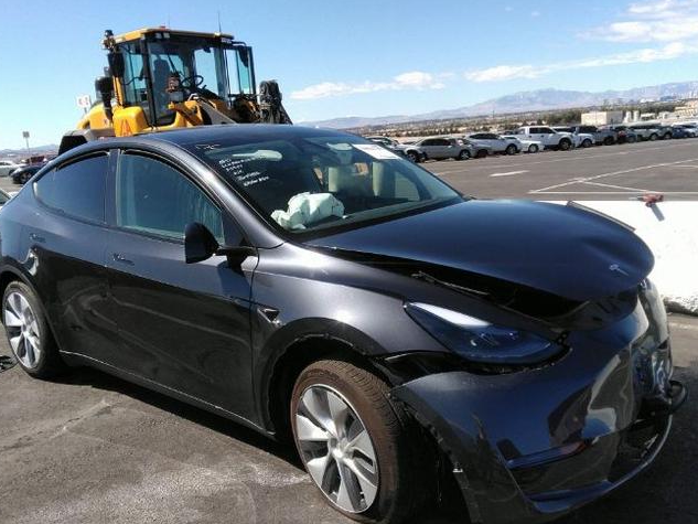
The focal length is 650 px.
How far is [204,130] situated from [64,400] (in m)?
2.03

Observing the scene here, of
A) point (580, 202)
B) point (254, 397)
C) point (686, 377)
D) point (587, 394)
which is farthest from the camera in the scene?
point (580, 202)

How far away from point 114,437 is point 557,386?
262 centimetres

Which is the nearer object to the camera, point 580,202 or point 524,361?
point 524,361

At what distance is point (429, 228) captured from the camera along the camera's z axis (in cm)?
303

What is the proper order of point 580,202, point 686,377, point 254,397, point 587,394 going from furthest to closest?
point 580,202, point 686,377, point 254,397, point 587,394

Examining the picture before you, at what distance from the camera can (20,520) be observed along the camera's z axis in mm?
2940

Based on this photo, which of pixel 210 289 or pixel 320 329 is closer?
pixel 320 329

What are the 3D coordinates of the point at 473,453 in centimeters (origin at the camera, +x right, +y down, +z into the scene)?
(43, 67, 222)

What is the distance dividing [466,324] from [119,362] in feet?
7.61

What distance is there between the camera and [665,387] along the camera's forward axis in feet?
9.04

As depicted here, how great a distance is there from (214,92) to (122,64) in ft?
5.90

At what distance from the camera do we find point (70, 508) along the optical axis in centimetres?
301

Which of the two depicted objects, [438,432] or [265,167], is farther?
[265,167]

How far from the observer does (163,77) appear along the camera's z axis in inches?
502

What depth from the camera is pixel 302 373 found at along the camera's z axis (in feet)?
9.00

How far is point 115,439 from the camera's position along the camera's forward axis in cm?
369

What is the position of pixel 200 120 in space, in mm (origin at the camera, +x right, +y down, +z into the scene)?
(-2764, -2616, 12109)

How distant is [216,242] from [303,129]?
143 cm

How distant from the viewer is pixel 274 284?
9.24ft

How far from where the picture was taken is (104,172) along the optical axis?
13.0ft

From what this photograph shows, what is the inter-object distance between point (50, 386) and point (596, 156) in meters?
34.6

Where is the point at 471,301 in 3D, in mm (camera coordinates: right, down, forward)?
(456, 148, 2400)
